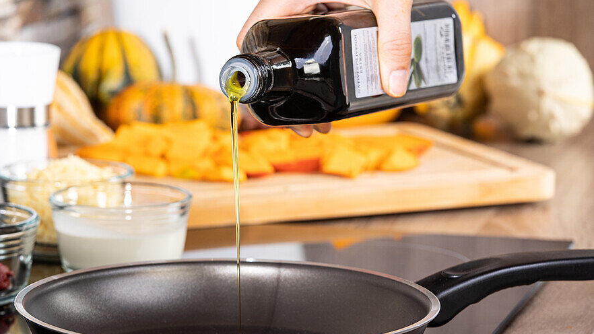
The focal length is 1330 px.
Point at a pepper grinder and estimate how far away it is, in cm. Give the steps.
Pixel: (13, 106)
Opposite edges: (1, 201), (21, 42)
Size in the image = √((21 − 1)² + (201 − 42)²) = 160 px
Actual size ≈ 12.4 cm
Distance = focal length × actual size ÷ size in the image = 1330 × 12.4 ÷ 160 = 103.1 cm
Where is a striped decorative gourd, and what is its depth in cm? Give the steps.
Pixel: (168, 104)
Opposite edges: (107, 106), (227, 104)
Size in the image = √((227 − 107)² + (106 − 104)²) = 120 px
Actual size ≈ 12.2 cm
Distance = focal length × actual size ÷ size in the image = 1330 × 12.2 ÷ 120 = 135.2 cm
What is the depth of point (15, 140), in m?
1.03
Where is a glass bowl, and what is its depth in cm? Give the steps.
Pixel: (119, 224)
Opposite edges: (55, 227), (187, 217)
Size in the image = √((187 − 55)² + (227 − 217)²) = 132 px
Actual size ≈ 9.2 cm
Distance = focal length × actual size ÷ size in the image = 1330 × 9.2 ÷ 132 = 92.7 cm
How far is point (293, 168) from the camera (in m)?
1.18
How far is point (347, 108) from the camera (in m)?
0.84
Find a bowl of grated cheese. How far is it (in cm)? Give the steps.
Pixel: (53, 180)
Opposite edges: (6, 201), (130, 167)
Size in the image = √((130 − 6)² + (201 − 167)²) = 129 px
Actual size ≈ 9.5 cm
Distance = focal length × actual size ÷ size in the image = 1330 × 9.5 ÷ 129 = 97.9 cm
